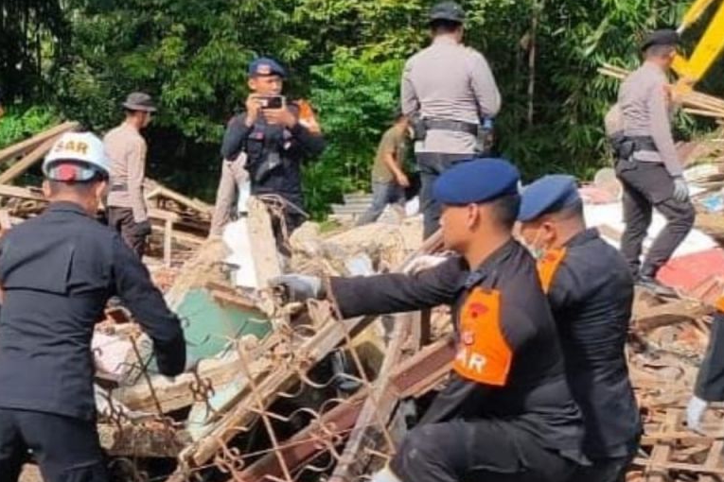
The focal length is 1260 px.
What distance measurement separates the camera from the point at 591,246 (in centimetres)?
405

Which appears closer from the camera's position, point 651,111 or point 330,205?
point 651,111

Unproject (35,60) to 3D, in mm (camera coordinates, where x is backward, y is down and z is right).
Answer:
(-16514, -2377, -4283)

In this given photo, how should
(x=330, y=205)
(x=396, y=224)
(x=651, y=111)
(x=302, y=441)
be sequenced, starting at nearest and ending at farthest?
(x=302, y=441)
(x=651, y=111)
(x=396, y=224)
(x=330, y=205)

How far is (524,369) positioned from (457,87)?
12.6ft

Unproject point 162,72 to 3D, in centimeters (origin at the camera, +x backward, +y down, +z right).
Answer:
(-1504, -202, -239)

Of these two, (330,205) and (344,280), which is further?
(330,205)

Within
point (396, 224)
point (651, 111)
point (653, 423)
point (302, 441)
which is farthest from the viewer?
point (396, 224)

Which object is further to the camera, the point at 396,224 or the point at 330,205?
the point at 330,205

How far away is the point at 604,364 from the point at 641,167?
12.2 ft

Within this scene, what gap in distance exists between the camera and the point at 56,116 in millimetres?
15914

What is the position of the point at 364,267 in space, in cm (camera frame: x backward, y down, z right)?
(-618, 13, 1)

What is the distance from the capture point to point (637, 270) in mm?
7841

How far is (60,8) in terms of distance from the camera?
16.5 meters

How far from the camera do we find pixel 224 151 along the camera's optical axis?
303 inches

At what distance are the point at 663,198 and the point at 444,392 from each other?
13.5 feet

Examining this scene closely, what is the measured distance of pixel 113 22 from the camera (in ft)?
50.2

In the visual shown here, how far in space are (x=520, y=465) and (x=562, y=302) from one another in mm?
591

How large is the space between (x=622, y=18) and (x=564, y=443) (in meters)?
14.1

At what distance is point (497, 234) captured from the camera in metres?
3.64

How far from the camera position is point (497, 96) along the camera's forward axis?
7.33 m

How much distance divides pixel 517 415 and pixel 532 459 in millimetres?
133

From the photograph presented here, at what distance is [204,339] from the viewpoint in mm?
6027
